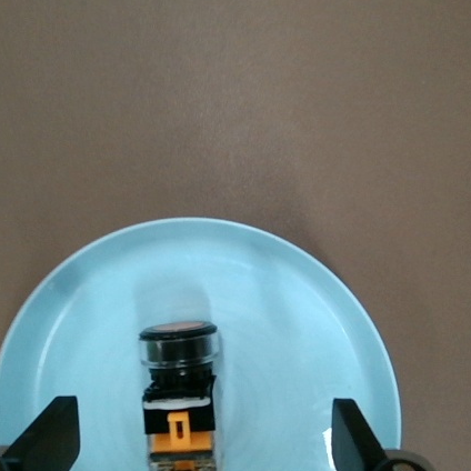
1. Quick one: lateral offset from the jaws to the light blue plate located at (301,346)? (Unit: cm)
4.3 right
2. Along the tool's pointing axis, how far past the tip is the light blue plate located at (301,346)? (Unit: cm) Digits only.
4.1
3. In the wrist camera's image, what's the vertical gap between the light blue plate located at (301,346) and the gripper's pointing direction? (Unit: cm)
1.8 up
